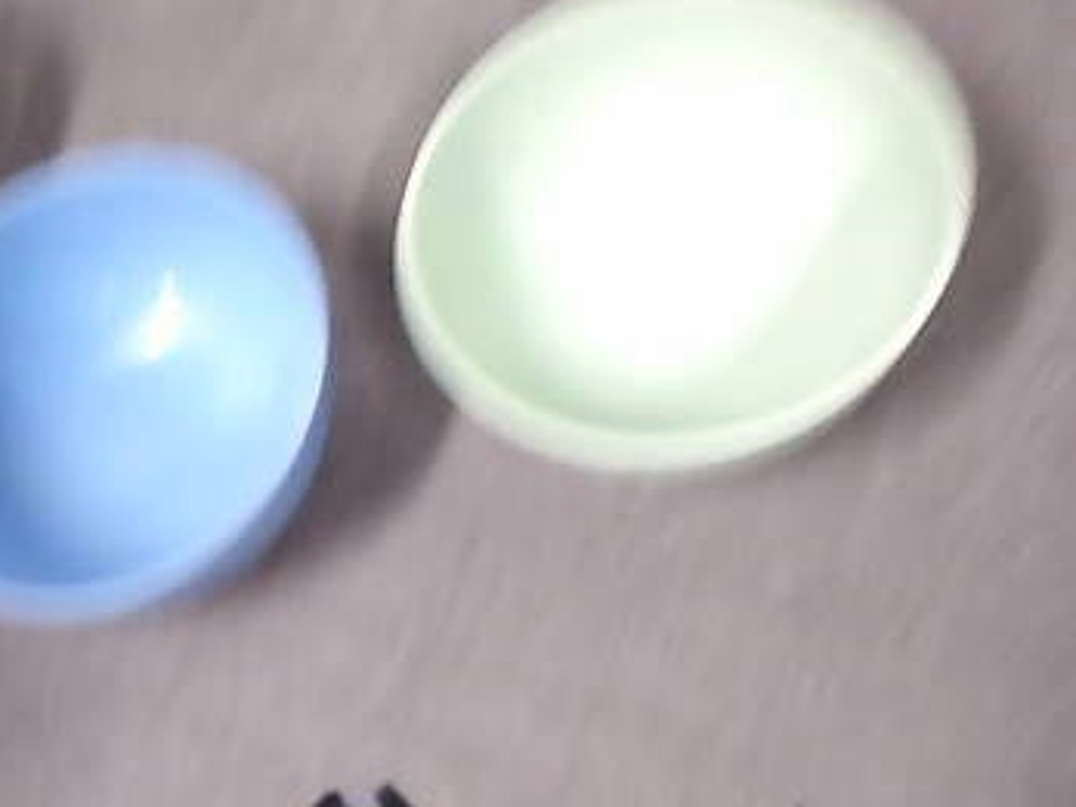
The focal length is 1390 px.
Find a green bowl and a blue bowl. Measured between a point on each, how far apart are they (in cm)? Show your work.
Green bowl: pixel (684, 214), depth ≈ 39.7 cm
Blue bowl: pixel (100, 369), depth ≈ 43.6 cm
Gap across the image ≈ 17.8 cm
Depth gap = 43.6 − 39.7 = 3.9 cm
Total distance = √(gap across the image² + depth gap²) = √(17.8² + 3.9²) = 18.2 cm
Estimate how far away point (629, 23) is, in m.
0.376
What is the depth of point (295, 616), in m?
0.397
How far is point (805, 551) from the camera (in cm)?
36.1
